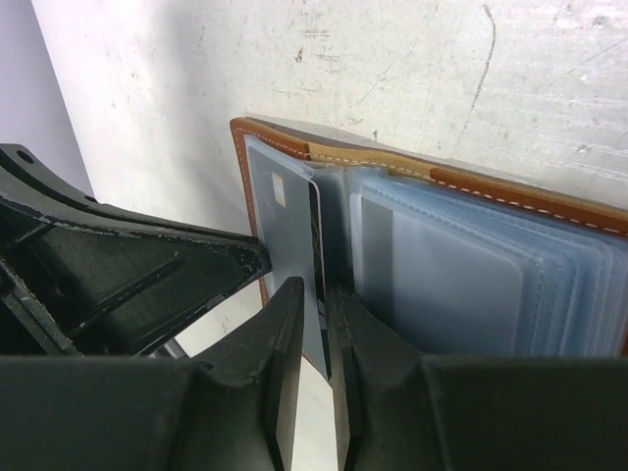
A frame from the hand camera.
In this image, the depth of the surface at x=620, y=109 is roughly 7.1 cm.
As the crow flies, the surface at x=361, y=198 to the surface at x=367, y=229 is 0.9 cm.
The estimated depth of the surface at x=417, y=84 from the camera is 10.2 cm.
Relative to the camera, the surface at x=585, y=47 sits at a depth of 7.2 cm.
